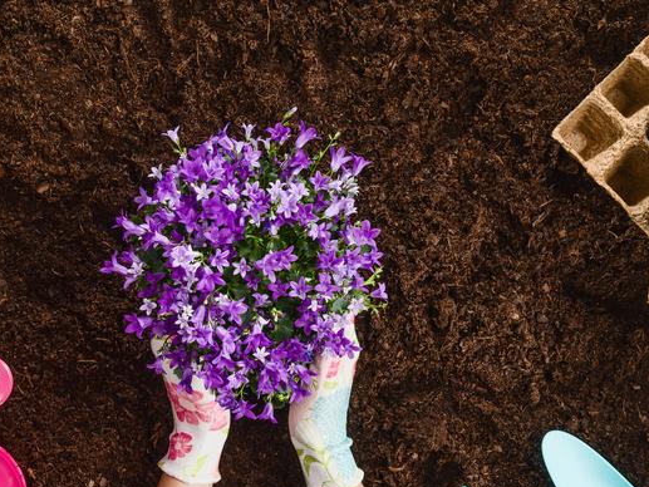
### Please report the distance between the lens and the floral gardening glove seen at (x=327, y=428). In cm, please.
111.8 cm

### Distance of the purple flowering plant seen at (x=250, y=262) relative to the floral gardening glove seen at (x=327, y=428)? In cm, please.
25.6 cm

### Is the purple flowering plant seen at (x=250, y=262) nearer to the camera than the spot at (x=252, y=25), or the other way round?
the purple flowering plant seen at (x=250, y=262)

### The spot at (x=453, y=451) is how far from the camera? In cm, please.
116.5 cm

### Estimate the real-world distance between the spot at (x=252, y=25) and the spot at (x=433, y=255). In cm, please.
30.2 cm

